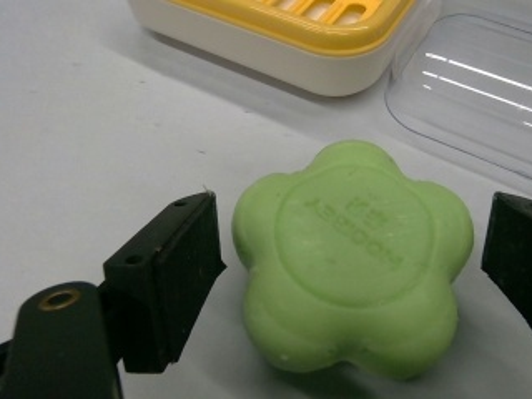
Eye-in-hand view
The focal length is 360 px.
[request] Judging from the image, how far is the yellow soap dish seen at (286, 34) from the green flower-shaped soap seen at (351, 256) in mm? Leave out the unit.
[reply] 92
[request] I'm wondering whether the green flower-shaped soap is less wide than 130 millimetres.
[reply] Yep
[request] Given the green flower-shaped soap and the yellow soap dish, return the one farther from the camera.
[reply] yellow soap dish
